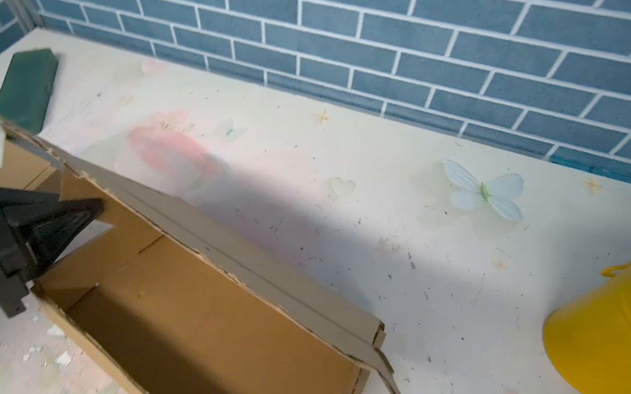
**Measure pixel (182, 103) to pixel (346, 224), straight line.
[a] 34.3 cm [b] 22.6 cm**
[a]

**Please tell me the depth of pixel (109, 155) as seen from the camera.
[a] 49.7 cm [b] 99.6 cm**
[a]

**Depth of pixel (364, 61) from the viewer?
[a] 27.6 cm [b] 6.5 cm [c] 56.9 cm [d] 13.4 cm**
[c]

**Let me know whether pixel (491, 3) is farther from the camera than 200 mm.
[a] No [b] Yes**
[b]

